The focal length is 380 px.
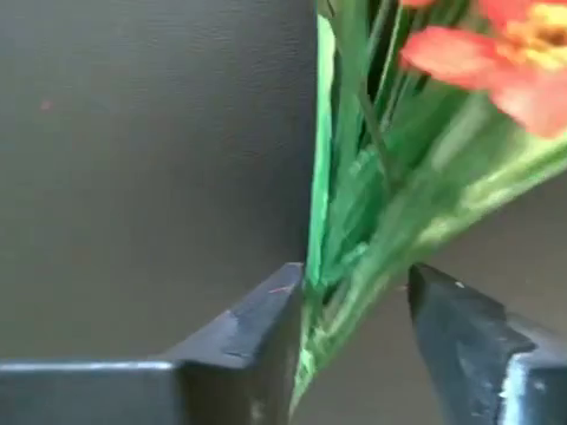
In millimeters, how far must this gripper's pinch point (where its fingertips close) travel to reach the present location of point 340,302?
10

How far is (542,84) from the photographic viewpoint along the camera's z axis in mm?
64

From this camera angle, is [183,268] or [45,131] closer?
[45,131]

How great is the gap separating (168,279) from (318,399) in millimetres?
74

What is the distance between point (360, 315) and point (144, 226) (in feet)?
0.23

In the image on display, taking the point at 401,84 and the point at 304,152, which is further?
the point at 304,152

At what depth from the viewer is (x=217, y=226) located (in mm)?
120

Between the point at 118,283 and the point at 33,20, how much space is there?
0.269 feet

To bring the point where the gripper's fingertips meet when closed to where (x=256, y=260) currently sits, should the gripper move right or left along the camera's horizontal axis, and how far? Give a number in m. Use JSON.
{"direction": "left", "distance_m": 0.031}

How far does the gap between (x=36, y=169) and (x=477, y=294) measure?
0.12 meters

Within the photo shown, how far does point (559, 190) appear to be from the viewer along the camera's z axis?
0.10 meters

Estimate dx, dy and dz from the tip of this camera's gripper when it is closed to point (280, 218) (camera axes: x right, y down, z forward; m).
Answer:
(-0.023, -0.017, 0.008)

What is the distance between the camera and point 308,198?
112 mm

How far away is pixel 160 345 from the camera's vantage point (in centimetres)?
15.2

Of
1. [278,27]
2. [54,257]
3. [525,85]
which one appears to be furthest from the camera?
[54,257]

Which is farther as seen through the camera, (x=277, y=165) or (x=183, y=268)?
(x=183, y=268)

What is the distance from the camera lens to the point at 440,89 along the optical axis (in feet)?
0.27

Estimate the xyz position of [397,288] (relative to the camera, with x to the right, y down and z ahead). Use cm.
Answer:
(3.5, 2.3, 11.5)

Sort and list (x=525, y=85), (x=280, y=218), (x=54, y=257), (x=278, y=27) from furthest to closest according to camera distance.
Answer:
(x=54, y=257) → (x=280, y=218) → (x=278, y=27) → (x=525, y=85)

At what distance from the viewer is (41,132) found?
0.11 meters

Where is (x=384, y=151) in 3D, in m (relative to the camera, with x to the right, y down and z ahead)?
(0.024, -0.014, 0.089)

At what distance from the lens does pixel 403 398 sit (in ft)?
0.48

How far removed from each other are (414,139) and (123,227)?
9.0 centimetres

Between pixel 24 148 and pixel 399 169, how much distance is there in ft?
0.34

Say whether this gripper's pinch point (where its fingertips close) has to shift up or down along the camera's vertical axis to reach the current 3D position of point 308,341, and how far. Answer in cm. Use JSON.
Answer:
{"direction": "down", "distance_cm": 2.1}

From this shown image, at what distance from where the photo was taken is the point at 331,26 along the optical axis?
8.5 centimetres

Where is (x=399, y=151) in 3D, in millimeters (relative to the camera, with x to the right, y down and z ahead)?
(28, -14, 89)
